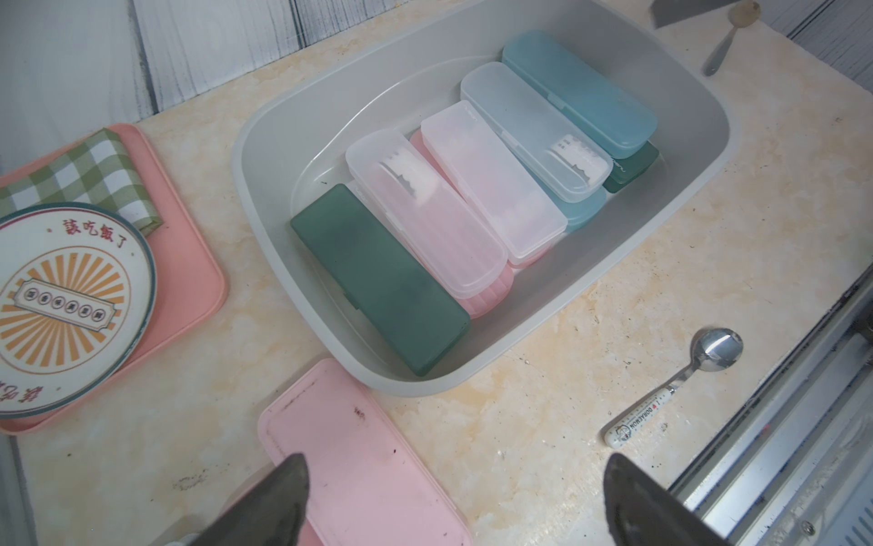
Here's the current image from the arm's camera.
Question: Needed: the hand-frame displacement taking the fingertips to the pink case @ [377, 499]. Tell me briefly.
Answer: 2.2 inches to the left, 6.6 inches down and 3.4 inches forward, relative to the hand.

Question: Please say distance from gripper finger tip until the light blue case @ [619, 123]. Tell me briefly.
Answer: It's 15.8 inches.

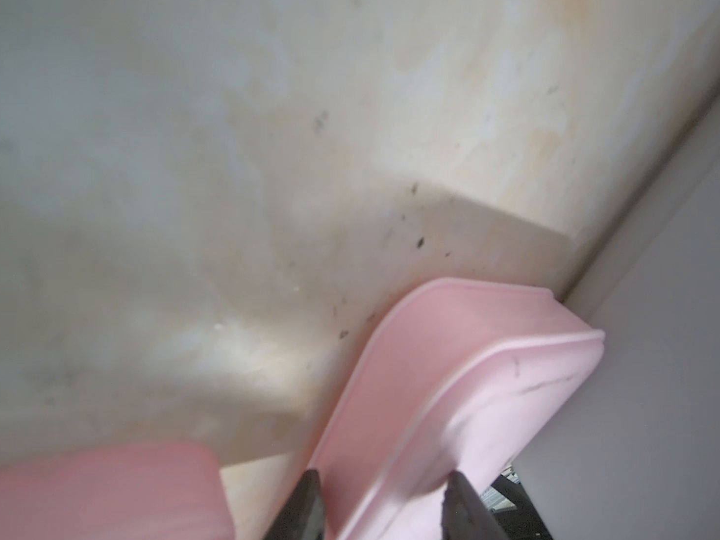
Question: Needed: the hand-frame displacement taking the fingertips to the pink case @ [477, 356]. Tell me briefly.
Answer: 0.9 inches to the right, 1.8 inches up and 0.3 inches back, relative to the hand.

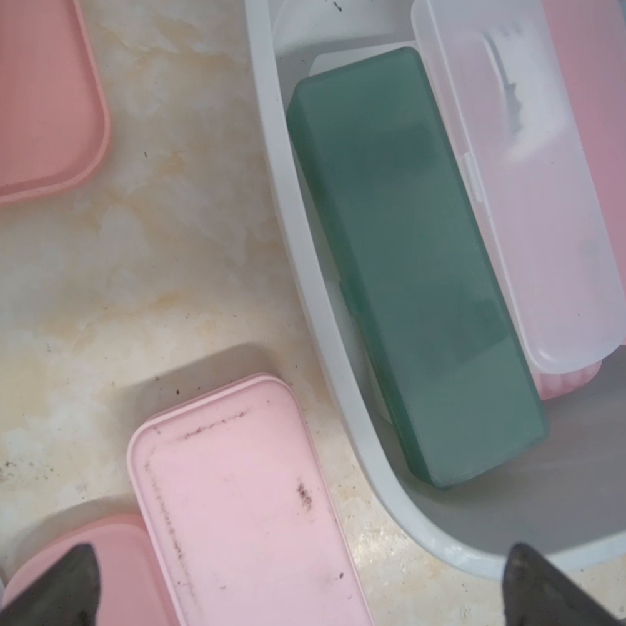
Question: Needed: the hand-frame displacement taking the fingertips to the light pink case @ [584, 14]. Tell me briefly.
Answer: 7.0 inches to the right, 5.0 inches up and 9.3 inches forward, relative to the hand.

